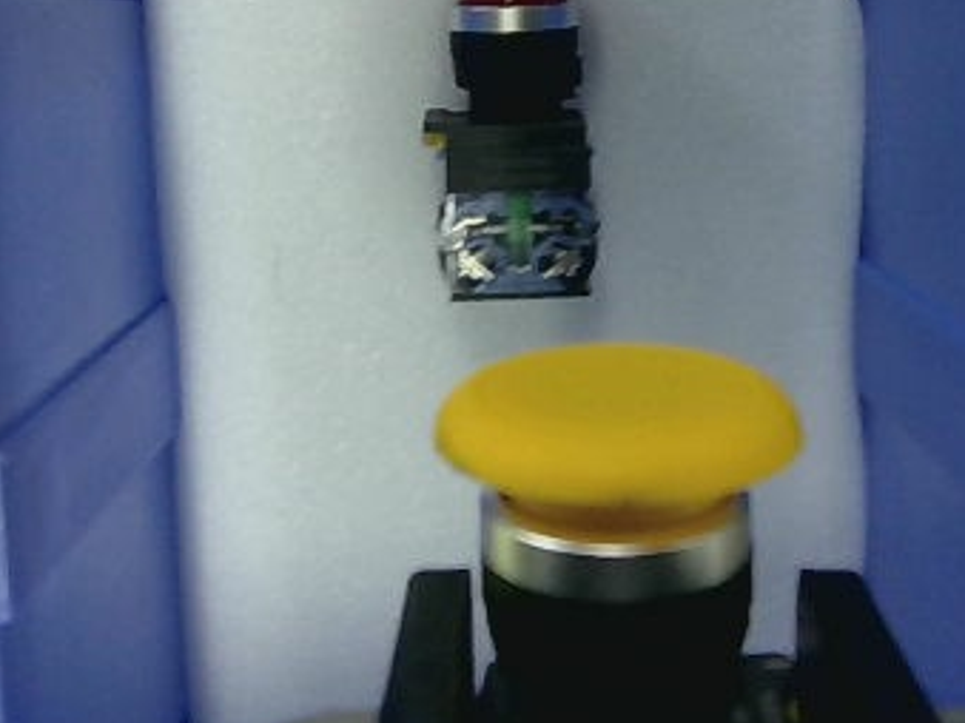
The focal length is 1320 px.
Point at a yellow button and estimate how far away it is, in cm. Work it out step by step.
Position in the image: (584, 428)
Opposite edges: (436, 429), (798, 429)
Span in the image = 798 - 436 = 362 px
Real span ≈ 3.9 cm
Distance = focal length · real span / span in the image = 1320 · 3.9 / 362 = 14.2 cm
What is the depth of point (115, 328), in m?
0.287
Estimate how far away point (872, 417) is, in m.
0.325
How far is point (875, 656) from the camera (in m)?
0.130
